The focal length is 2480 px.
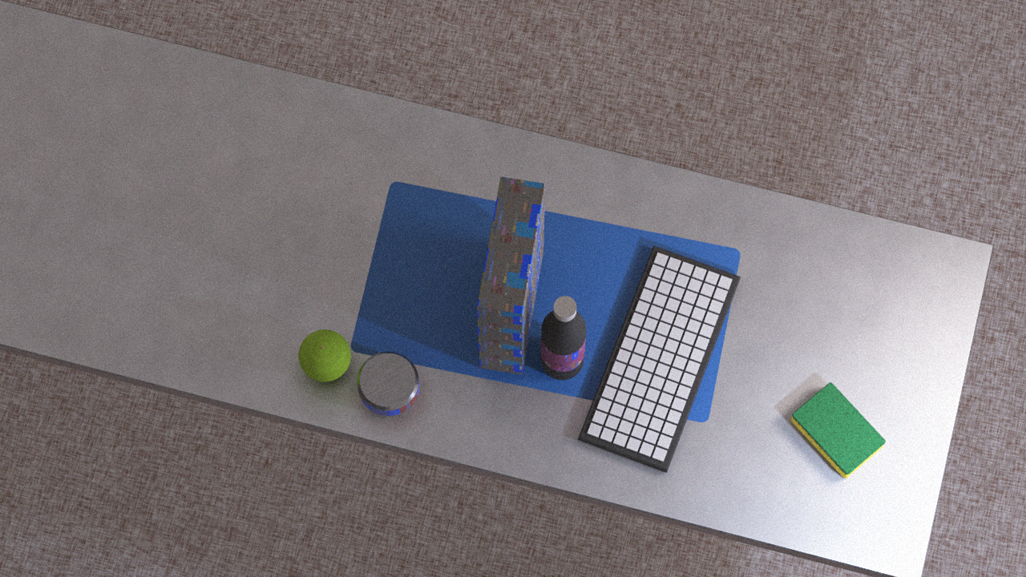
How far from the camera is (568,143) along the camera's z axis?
3.56m

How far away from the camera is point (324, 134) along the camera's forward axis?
3566mm

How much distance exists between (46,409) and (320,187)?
3.425 feet

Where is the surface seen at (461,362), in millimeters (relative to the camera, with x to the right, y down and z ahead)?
(-72, 103, 3453)

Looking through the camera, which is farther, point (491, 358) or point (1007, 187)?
point (1007, 187)

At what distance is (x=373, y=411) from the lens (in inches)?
134.68

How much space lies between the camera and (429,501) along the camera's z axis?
4.30 m

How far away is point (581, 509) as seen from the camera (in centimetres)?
429.6

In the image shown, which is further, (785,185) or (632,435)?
(785,185)

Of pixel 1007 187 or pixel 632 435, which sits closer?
pixel 632 435

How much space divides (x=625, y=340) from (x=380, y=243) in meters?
0.38

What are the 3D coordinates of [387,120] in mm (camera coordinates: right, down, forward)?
(-180, -242, 3573)

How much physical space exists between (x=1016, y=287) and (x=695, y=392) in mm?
1201

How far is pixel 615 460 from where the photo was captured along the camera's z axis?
3.41 m

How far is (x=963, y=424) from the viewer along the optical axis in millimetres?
4344

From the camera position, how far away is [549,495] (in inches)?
169.45

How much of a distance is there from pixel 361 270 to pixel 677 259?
44.5 centimetres
